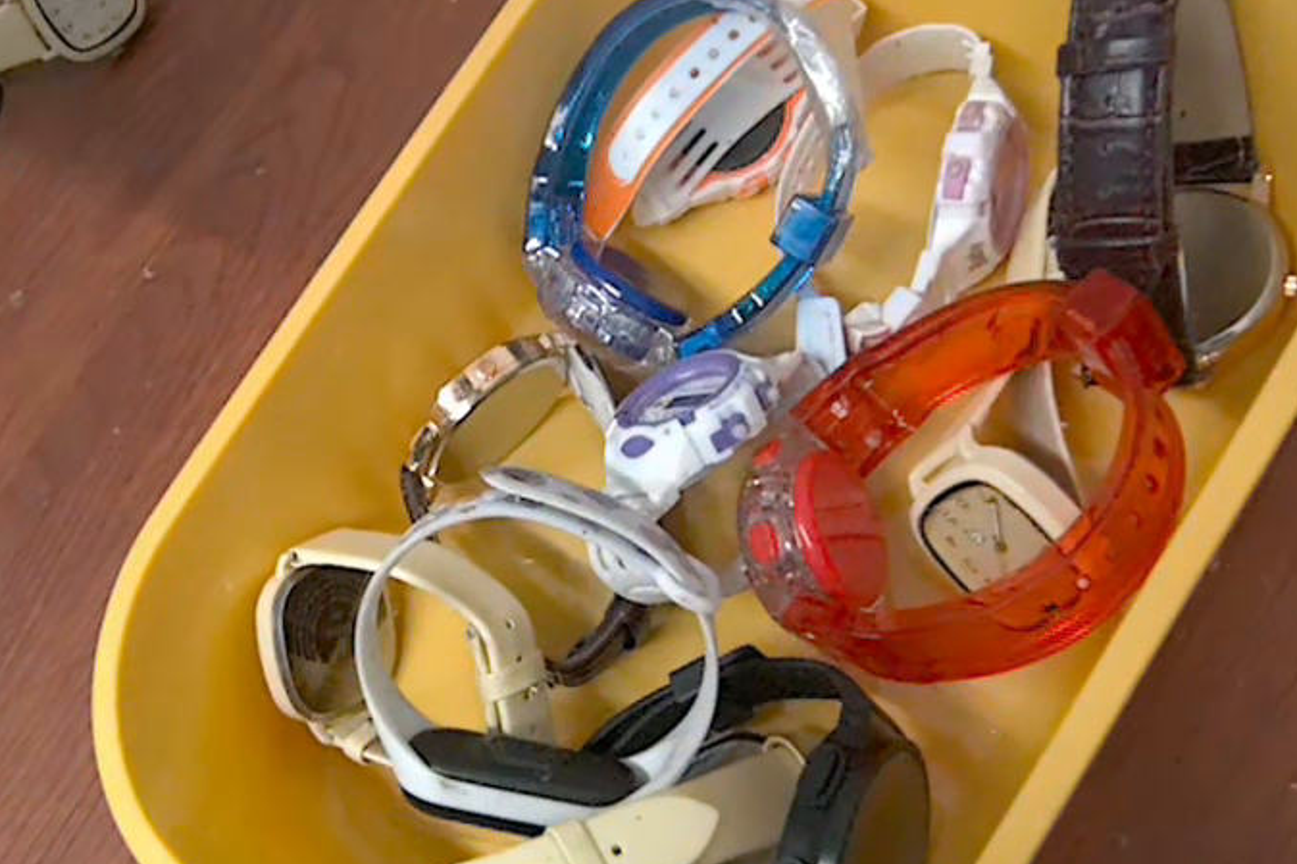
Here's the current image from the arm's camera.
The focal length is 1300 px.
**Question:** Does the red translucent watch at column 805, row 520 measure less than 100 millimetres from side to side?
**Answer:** Yes

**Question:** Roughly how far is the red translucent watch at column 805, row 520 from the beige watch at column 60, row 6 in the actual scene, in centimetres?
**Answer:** Roughly 28.5 centimetres

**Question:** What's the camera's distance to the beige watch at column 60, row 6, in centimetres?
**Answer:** Roughly 39.1 centimetres

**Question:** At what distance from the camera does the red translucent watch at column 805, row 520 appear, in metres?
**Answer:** Roughly 0.238 metres

